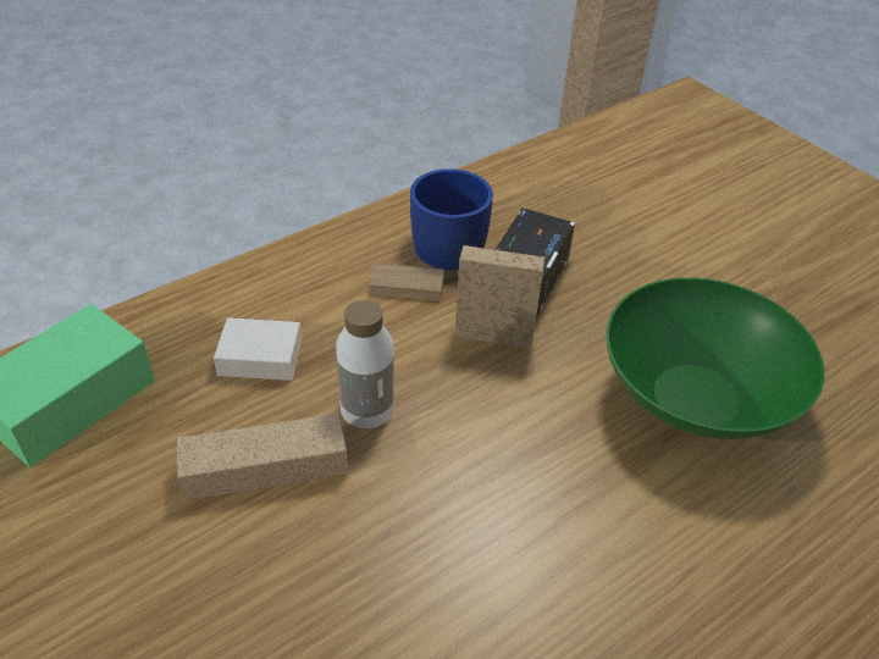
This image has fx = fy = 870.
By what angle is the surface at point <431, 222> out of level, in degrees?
89°.
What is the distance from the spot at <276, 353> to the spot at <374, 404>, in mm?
110 mm.
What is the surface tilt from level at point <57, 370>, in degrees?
0°.
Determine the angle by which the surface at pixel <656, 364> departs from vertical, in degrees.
51°.
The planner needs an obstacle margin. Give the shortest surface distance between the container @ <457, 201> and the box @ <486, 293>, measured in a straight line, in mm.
73 mm.
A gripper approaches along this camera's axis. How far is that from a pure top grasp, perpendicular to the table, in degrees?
46°.
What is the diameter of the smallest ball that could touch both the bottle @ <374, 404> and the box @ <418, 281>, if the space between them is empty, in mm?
122 mm.
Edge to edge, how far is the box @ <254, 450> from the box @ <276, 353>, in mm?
72 mm.
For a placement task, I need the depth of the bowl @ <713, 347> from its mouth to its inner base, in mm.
62 mm.
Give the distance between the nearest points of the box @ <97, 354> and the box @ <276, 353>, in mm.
54 mm.
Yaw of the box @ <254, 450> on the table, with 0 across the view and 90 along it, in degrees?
13°.
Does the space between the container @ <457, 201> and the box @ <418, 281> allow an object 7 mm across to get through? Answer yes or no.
Yes.
